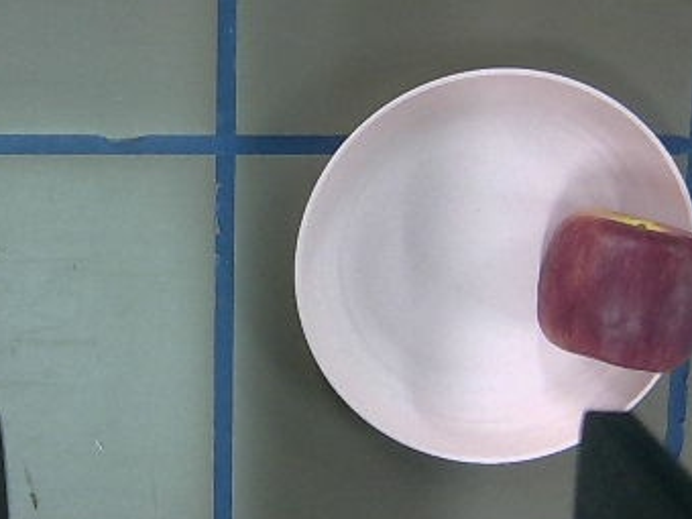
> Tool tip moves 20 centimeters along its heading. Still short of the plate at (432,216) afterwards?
yes
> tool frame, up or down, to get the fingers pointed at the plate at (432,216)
down
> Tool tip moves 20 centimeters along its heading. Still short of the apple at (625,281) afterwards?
yes
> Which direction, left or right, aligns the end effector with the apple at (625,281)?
right
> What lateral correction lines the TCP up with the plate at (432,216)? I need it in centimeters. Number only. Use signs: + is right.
8.8
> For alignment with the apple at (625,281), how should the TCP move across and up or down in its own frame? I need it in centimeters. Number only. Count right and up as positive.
16.0, -4.6
